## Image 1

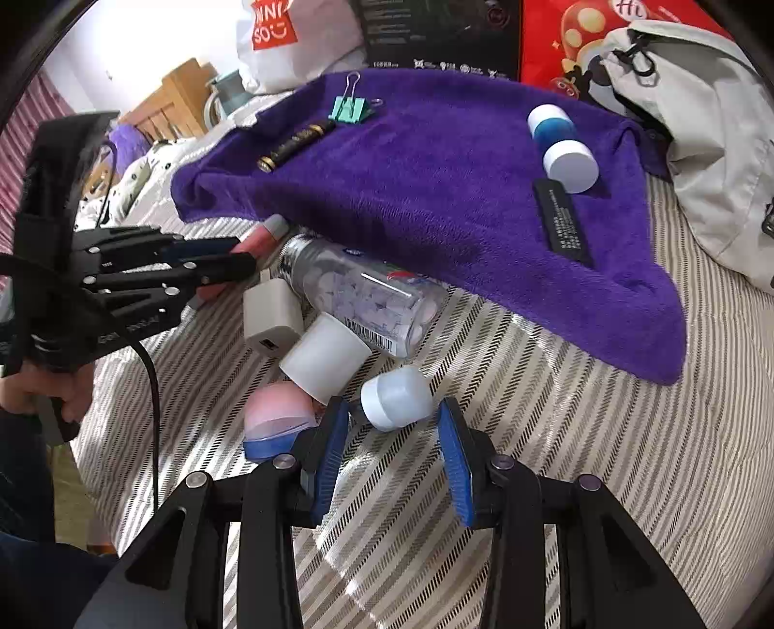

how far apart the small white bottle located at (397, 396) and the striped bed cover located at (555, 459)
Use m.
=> around 0.077 m
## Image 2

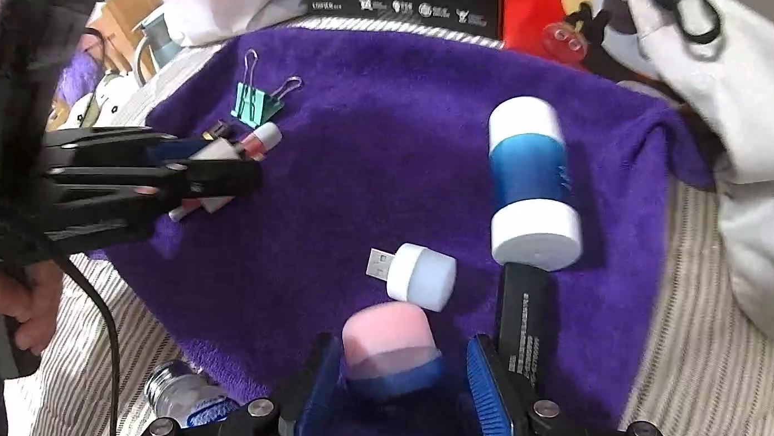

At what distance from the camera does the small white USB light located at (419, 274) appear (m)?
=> around 0.126 m
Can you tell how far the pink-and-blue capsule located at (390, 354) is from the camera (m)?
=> around 0.117 m
